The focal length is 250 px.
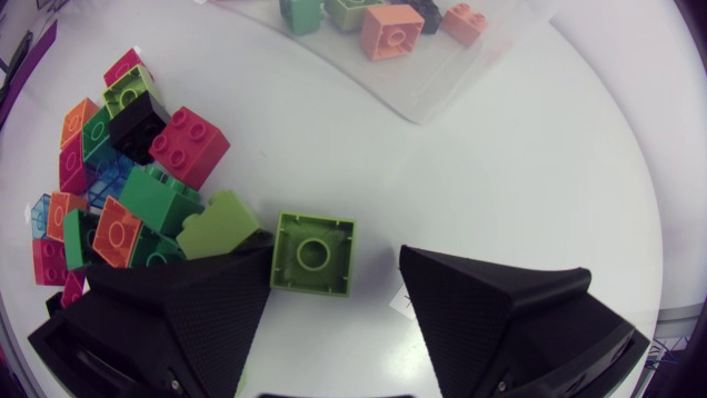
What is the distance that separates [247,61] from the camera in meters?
0.137

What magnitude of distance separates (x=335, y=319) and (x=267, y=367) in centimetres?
4.4

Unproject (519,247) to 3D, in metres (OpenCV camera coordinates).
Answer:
(0.106, 0.032, 0.134)

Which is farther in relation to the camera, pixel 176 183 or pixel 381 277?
pixel 381 277

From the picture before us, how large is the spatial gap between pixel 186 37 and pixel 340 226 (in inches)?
7.48

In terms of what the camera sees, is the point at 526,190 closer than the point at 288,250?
No

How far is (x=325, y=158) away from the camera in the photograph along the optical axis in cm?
12.9

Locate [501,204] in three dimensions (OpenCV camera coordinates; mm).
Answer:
(93, 4, 138)

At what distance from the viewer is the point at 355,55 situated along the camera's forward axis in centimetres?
14.5

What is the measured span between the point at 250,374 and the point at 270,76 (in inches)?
6.68

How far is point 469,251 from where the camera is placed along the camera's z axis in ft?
0.422

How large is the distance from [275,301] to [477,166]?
0.136 metres

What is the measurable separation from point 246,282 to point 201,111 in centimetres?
10.8

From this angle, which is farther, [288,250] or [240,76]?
[240,76]

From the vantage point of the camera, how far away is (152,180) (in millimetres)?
83

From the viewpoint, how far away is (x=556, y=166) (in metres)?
0.155

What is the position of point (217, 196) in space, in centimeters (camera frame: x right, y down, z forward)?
(-5.3, -0.1, 8.9)

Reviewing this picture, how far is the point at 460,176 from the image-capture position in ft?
0.453

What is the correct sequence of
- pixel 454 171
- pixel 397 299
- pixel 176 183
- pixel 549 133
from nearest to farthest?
pixel 176 183 < pixel 397 299 < pixel 454 171 < pixel 549 133

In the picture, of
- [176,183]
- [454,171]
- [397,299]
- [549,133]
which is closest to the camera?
[176,183]

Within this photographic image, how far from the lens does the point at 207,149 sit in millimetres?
105

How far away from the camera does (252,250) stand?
0.295ft

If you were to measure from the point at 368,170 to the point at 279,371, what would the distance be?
115mm
